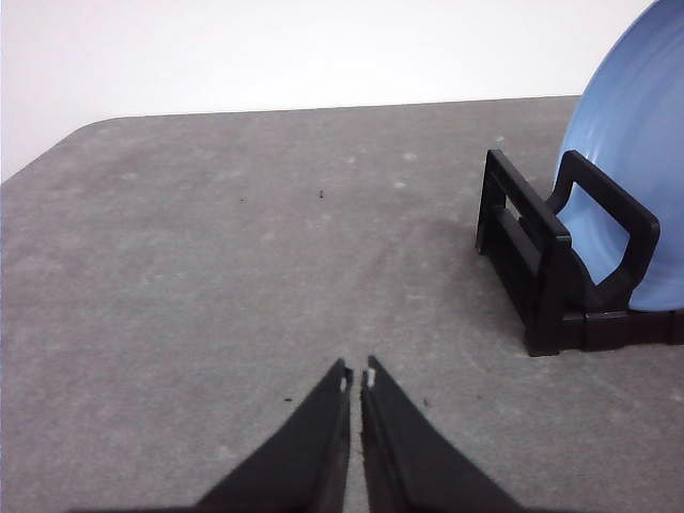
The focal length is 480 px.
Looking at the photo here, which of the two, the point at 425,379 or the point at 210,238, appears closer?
the point at 425,379

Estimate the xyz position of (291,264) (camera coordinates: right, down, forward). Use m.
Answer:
(-0.049, 0.007, 0.369)

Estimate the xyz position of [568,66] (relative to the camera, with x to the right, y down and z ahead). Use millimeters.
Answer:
(293, -261, 674)

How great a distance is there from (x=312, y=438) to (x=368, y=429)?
0.053 ft

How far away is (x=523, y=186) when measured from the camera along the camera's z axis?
0.285m

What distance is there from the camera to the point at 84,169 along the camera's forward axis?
0.547 m

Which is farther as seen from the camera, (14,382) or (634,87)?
(634,87)

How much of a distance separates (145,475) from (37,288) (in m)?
0.204

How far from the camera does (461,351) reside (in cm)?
28.6

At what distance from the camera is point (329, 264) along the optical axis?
1.203 feet

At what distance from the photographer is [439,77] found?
0.680 metres

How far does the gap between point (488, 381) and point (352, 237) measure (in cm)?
17.4

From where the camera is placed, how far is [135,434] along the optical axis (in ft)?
0.812

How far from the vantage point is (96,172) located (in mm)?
539

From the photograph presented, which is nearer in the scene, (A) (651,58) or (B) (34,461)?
(B) (34,461)

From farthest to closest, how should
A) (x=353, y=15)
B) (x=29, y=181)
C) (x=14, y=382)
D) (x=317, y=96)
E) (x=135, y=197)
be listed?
(x=317, y=96) > (x=353, y=15) > (x=29, y=181) > (x=135, y=197) > (x=14, y=382)

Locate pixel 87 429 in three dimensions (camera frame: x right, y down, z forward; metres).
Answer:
(-0.138, 0.090, 0.252)

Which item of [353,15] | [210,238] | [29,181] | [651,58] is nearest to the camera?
[651,58]

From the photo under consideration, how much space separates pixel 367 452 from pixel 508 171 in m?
0.243

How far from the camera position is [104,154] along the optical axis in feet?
1.924

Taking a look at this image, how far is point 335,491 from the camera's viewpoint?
8.7 cm

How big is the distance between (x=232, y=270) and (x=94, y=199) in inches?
8.36

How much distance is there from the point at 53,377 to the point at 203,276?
114 millimetres
